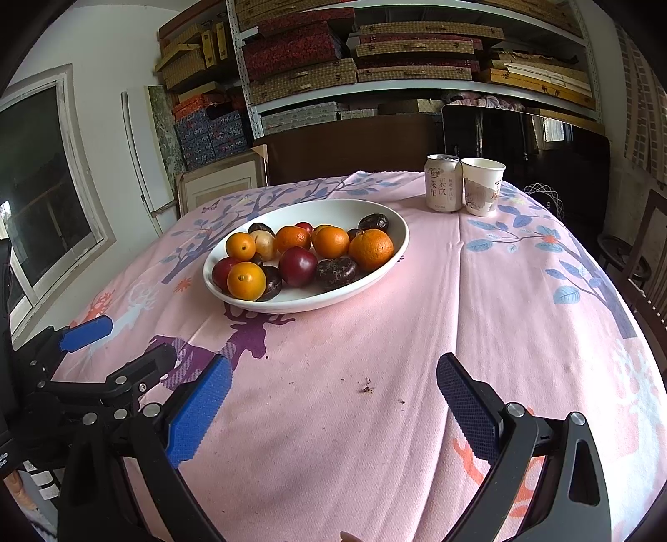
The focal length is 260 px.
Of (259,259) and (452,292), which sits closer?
(452,292)

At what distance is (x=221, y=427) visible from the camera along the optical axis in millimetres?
159

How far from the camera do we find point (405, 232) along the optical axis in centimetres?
27.8

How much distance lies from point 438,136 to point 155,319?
1.173m

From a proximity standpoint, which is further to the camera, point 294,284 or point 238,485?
point 294,284

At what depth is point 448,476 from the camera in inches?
4.24

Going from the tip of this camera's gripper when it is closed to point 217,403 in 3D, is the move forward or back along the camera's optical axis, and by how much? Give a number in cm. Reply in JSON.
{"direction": "back", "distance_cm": 4.3}

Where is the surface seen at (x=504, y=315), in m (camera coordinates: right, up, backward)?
(0.151, -0.027, -0.193)

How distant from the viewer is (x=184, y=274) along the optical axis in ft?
1.182

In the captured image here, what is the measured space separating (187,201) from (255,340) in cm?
146.1

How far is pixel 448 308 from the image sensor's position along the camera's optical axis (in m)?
0.218

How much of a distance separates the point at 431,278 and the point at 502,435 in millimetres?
216

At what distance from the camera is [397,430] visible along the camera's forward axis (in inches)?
5.57

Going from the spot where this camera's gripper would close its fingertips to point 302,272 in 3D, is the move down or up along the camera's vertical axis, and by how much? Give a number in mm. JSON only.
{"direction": "up", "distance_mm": 48}

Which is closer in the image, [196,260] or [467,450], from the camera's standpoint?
[467,450]

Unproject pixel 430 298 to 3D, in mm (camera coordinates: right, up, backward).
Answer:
(91, -13, -233)

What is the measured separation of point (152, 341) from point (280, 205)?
38.1 cm

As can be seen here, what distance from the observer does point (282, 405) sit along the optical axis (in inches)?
6.77

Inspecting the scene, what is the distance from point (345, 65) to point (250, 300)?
3.839ft

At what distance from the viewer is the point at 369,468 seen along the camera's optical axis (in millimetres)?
124

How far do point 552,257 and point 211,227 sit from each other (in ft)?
2.021

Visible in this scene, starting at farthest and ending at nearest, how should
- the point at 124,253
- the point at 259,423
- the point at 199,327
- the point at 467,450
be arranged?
the point at 124,253
the point at 199,327
the point at 259,423
the point at 467,450

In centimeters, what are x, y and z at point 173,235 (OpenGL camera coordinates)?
(-38.4, 11.7, -51.6)

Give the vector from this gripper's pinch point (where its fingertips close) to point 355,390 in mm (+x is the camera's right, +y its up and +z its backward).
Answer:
(13, -40, -45)

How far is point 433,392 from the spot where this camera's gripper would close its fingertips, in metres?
0.082

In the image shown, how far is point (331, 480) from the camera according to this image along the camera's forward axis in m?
0.121

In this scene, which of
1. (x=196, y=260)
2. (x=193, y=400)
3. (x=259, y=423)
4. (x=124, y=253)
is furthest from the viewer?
(x=124, y=253)
